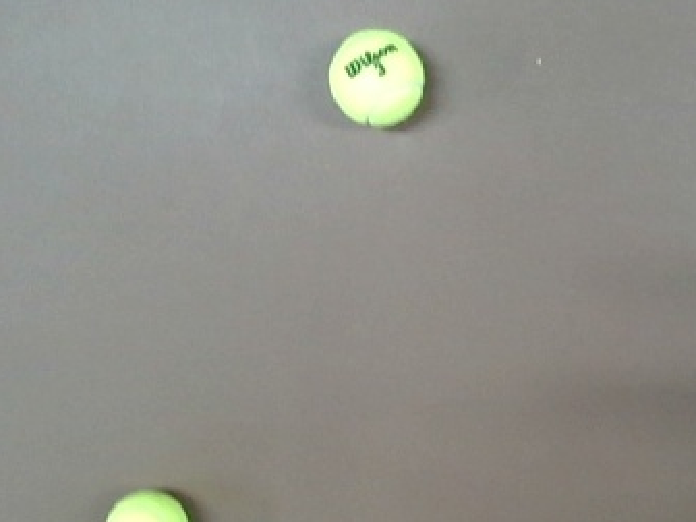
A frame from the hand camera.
The ball at (375, 75) is roughly 2.6 inches across.
The camera's distance to the ball at (375, 75) comes out to 22.2 inches.
